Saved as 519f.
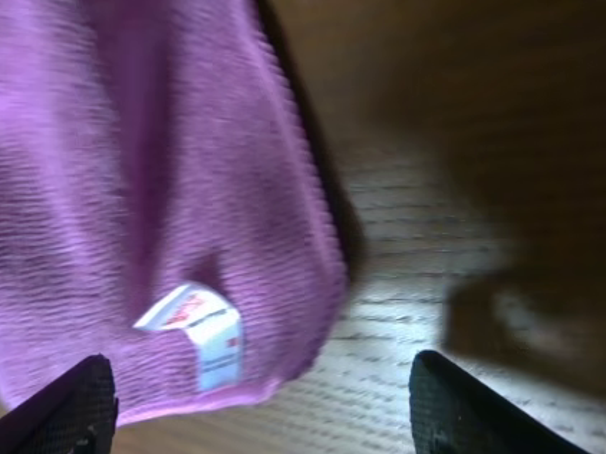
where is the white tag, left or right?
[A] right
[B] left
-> B
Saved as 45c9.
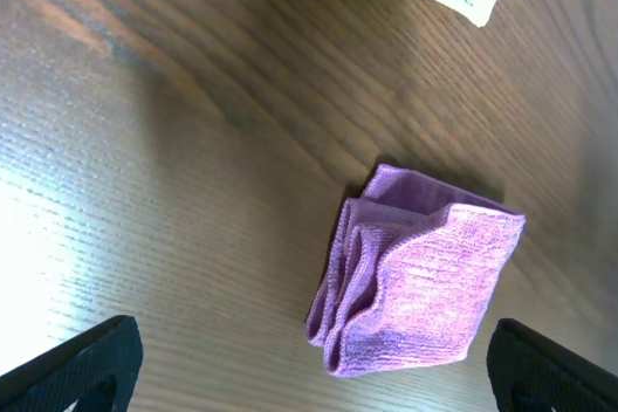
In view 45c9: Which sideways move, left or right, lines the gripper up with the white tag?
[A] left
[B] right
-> B
